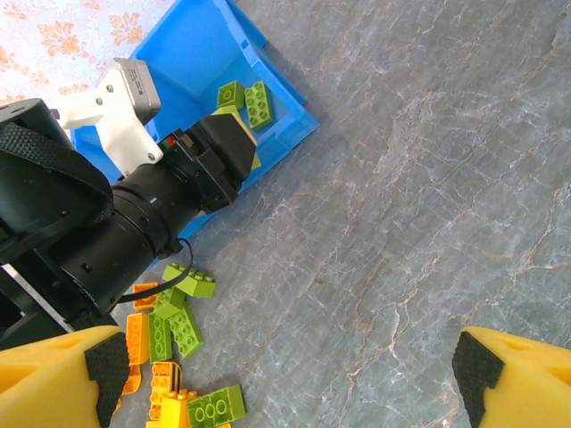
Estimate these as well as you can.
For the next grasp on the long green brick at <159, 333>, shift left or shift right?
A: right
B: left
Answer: B
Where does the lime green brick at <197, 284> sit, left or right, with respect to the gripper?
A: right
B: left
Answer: B
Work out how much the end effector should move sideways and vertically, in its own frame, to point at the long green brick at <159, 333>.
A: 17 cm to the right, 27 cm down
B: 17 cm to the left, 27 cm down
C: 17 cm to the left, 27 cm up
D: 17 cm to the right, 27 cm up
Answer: B
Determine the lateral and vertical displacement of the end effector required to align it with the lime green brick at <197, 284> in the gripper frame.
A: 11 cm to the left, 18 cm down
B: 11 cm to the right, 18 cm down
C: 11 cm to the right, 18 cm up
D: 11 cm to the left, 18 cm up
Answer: A
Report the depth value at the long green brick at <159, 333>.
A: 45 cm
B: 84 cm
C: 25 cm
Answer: A
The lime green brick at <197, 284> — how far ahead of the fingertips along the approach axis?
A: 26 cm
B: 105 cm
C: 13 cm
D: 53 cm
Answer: A
